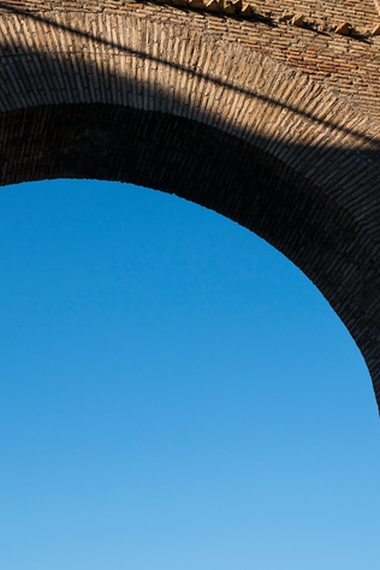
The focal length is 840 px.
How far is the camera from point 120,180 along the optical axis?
7.74 metres

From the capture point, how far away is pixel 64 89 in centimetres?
670

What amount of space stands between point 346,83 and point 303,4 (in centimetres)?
100

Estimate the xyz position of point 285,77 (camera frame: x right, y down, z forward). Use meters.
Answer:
(0.79, -1.72, 7.37)

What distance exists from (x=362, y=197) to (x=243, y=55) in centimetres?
161

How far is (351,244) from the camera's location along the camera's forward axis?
698cm

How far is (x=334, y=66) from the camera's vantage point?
25.1ft

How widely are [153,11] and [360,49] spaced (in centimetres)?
190

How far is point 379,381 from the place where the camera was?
6.87 metres

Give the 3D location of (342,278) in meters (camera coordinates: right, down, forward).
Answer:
(1.26, -0.04, 7.22)

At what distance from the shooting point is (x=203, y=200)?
777 cm

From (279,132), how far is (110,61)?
149 cm

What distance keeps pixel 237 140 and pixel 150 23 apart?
4.05 ft

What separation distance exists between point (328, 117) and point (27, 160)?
8.32 ft

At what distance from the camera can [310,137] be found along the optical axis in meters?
7.14

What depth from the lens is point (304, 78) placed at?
7417 mm

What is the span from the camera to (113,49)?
6.97 m

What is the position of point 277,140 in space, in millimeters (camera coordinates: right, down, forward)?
(694, -1163, 7082)
